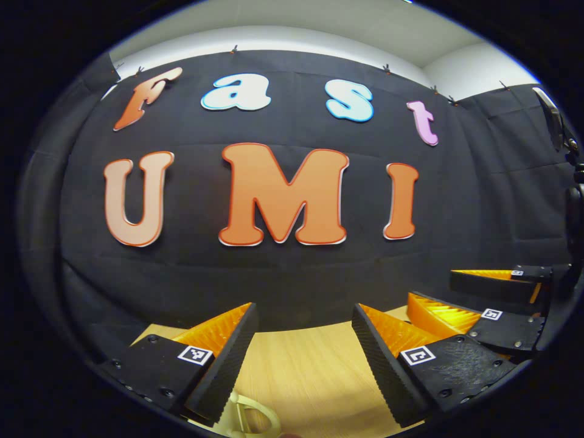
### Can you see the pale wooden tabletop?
Yes

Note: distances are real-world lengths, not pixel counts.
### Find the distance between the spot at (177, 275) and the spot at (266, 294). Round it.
Close to 12 inches.

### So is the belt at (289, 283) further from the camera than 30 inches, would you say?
I can't see the belt here.

